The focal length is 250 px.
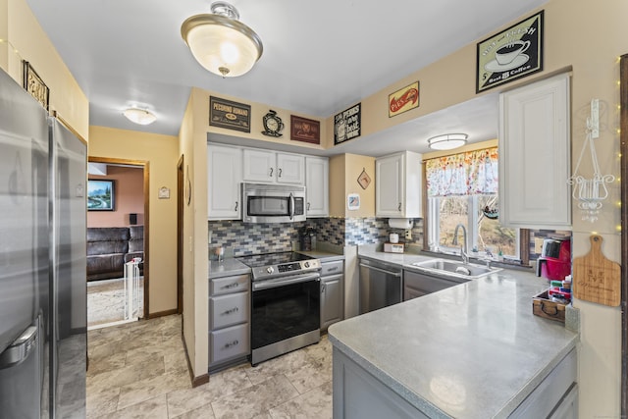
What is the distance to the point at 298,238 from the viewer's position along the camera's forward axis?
3484 mm

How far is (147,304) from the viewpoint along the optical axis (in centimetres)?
338

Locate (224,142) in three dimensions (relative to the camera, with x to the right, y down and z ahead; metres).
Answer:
(-0.89, -0.66, 2.52)

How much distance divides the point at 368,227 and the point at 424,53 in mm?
2070

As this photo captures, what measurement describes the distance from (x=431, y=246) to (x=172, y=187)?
350cm

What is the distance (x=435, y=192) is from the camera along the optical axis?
299cm

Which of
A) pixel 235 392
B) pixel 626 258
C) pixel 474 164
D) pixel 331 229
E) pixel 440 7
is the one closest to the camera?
pixel 626 258

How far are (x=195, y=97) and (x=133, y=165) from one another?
189 cm

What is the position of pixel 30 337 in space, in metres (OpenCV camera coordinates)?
(-0.77, 0.35, 0.69)

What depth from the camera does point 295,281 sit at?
261 centimetres

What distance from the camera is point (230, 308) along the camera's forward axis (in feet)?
7.59

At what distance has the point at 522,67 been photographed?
1329 mm

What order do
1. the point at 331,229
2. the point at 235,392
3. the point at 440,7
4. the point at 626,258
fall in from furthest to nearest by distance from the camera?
the point at 331,229 → the point at 235,392 → the point at 440,7 → the point at 626,258

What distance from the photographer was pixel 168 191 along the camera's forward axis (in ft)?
11.5

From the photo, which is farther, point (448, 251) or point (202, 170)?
point (448, 251)

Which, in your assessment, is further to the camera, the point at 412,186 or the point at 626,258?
the point at 412,186

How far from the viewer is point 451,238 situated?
9.68 ft

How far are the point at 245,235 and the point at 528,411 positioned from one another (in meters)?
2.75

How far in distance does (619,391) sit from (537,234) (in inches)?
60.0

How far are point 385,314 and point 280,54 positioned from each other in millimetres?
1736

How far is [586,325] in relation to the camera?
1141 mm

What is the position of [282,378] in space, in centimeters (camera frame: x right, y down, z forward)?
(-28, 148, 221)
